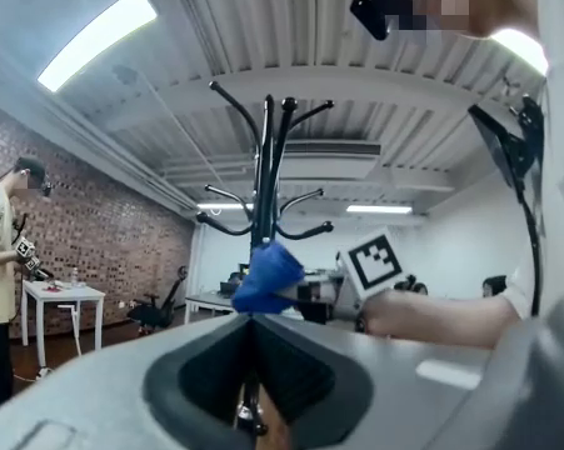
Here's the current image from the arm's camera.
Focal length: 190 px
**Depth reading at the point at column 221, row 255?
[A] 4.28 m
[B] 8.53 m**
A

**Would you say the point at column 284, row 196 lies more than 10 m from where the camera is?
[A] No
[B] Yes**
A

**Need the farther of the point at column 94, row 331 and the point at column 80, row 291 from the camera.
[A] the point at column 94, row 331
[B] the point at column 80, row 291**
A

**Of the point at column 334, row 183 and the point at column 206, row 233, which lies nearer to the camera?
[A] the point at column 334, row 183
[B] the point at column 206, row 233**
A

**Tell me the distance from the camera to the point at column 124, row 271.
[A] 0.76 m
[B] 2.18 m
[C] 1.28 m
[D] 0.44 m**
B

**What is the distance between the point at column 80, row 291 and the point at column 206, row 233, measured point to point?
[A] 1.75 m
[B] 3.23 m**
B

